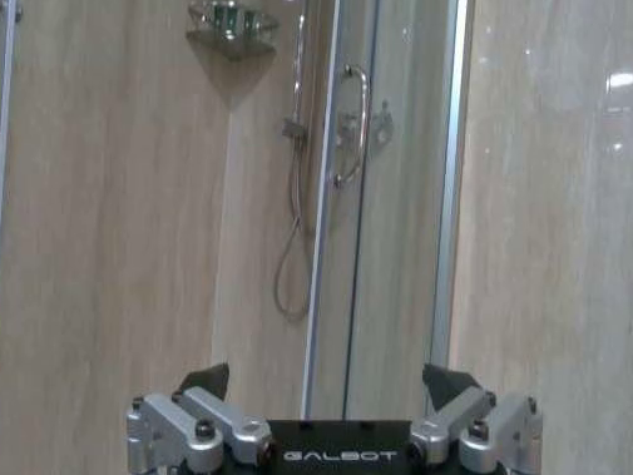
(1) Where along the depth axis is the surface at [297, 433], counting from the camera?
Options: 13.7 cm | 4.4 cm | 24.2 cm | 7.7 cm
Solution: 13.7 cm
(2) Where along the depth axis is the surface at [10, 345], counting from the camera?
Options: 102.1 cm | 55.9 cm
Solution: 102.1 cm
(3) Where along the depth axis is the surface at [420, 78], counting from the camera?
Options: 58.5 cm | 189.9 cm | 105.4 cm | 342.3 cm
Solution: 105.4 cm
